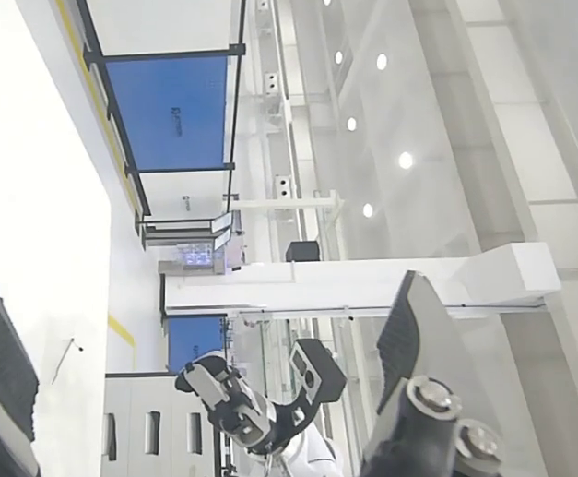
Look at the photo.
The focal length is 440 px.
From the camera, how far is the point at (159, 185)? 399.1cm
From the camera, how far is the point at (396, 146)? 592.1cm
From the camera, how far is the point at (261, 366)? 585.1cm
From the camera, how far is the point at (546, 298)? 413.4cm
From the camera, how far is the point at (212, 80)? 301.1cm
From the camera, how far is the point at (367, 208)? 652.1cm
